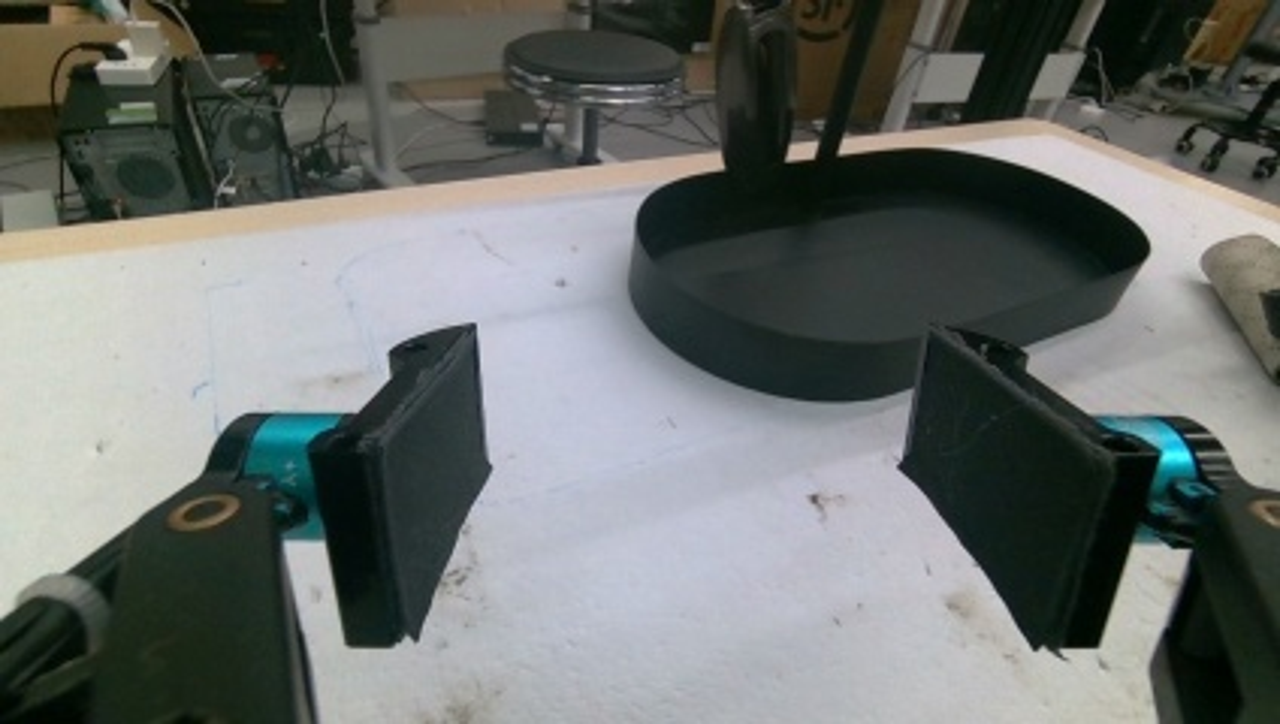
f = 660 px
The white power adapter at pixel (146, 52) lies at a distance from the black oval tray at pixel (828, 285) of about 1576 millimeters.
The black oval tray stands 30 millimeters high.
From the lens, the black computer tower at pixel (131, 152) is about 1122 millimeters away.
